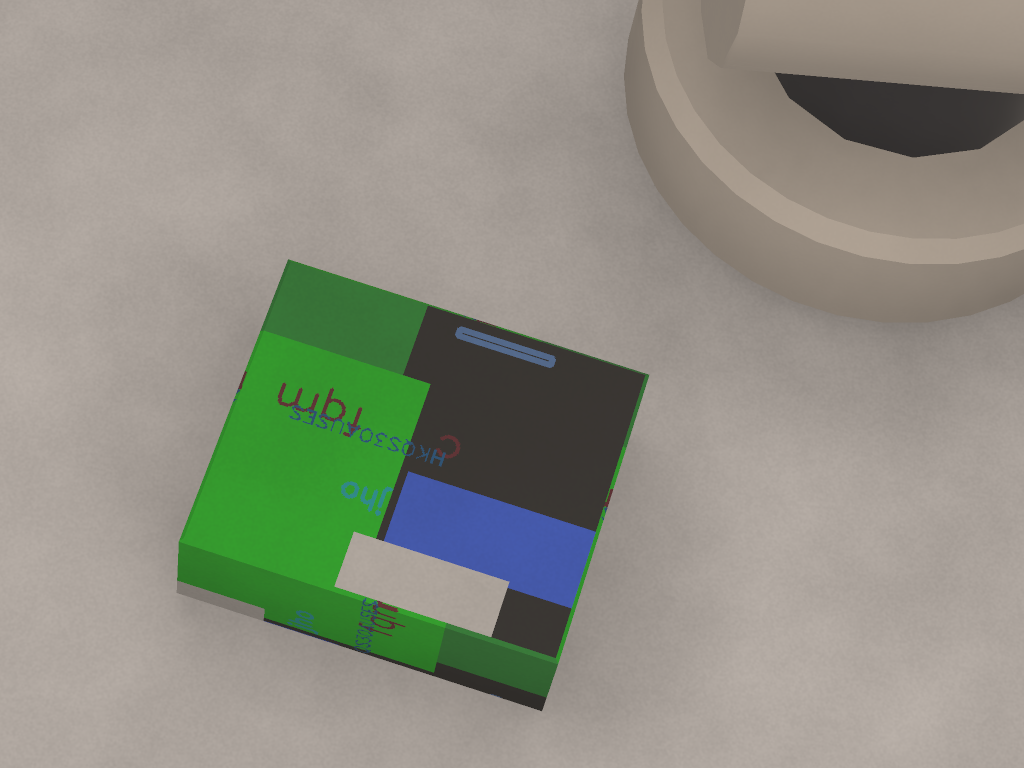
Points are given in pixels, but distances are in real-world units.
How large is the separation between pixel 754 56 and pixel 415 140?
105mm

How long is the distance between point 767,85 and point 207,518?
0.158 meters

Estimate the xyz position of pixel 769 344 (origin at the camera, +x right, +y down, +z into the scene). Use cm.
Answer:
(5.7, -0.9, 68.6)

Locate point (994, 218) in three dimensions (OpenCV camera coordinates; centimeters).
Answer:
(10.4, -3.6, 66.6)

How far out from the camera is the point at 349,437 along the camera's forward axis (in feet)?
2.077

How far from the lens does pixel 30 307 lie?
26.37 inches

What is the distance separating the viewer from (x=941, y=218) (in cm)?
66.5

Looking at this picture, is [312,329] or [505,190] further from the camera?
[505,190]

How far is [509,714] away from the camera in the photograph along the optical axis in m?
0.640

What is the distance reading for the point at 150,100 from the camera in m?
0.696

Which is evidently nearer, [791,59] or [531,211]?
[791,59]

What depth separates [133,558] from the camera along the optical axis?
64.6 cm

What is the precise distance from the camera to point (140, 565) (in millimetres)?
646

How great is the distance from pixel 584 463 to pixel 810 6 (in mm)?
105

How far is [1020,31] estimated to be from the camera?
61.0 cm

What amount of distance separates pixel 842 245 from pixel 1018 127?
50 mm

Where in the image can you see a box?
[410, 484]
